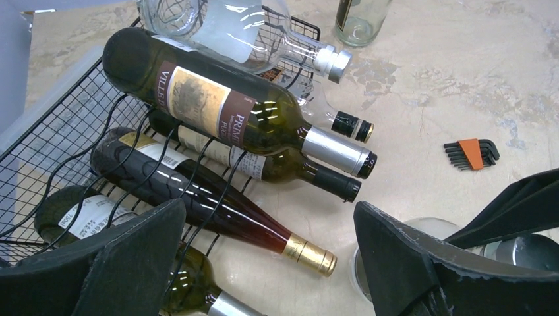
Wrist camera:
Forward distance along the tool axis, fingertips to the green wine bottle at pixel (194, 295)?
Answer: 1.0 centimeters
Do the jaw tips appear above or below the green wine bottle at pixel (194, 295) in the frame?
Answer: Above
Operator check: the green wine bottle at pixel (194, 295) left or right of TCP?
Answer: Left
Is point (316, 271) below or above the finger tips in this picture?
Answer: Below
